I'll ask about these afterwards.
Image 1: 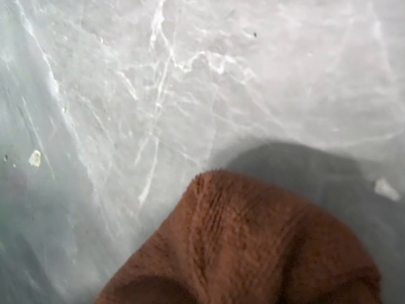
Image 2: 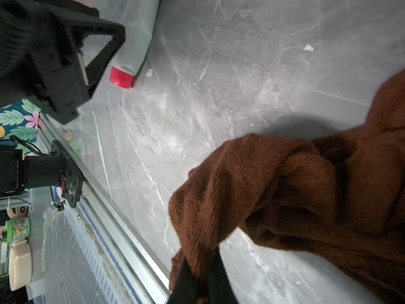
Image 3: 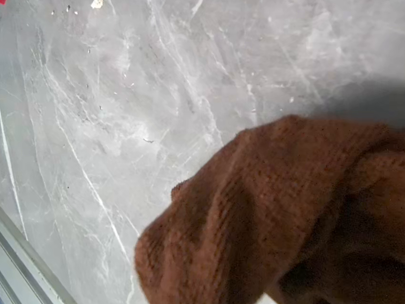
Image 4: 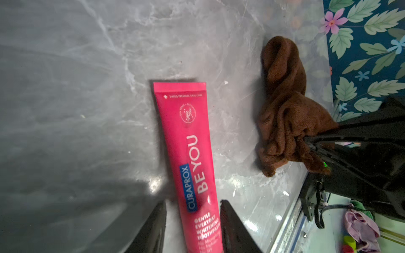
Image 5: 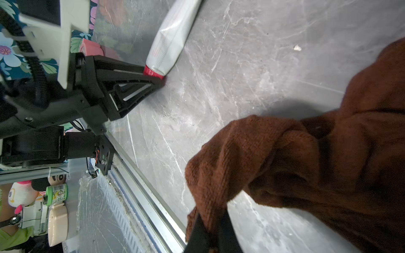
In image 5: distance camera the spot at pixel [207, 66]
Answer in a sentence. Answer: The camera is 7.2 inches from the spot at pixel [207, 66].
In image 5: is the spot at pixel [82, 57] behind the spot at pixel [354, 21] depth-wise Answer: yep
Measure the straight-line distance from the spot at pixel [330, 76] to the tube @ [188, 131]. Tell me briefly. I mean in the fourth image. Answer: ~22.3 inches
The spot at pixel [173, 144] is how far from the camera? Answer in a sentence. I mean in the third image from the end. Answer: The camera is 7.0 inches from the spot at pixel [173, 144].
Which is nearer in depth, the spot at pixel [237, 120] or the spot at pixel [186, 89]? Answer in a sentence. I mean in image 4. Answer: The spot at pixel [186, 89] is closest.
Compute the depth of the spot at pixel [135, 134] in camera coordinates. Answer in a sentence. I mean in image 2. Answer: The camera is 9.2 inches from the spot at pixel [135, 134].
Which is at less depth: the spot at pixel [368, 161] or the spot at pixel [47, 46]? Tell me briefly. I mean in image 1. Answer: The spot at pixel [368, 161].
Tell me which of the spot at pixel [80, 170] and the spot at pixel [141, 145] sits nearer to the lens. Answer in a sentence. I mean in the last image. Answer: The spot at pixel [141, 145] is nearer the lens.
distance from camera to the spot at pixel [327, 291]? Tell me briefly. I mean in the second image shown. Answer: Depth: 4.4 inches.
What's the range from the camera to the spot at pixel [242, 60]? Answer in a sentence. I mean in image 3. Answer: I'd estimate 6.0 inches.
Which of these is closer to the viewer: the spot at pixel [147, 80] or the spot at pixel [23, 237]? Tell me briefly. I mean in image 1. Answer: Closer: the spot at pixel [147, 80]
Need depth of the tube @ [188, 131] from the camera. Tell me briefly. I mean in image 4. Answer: About 4.0 inches from the camera.
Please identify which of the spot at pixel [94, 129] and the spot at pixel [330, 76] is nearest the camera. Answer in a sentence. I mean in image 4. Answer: The closer one is the spot at pixel [94, 129].
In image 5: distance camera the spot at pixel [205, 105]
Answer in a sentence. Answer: The depth is 7.2 inches.
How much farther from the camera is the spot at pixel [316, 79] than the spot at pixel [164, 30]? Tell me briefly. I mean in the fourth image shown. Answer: 9.6 inches, approximately.
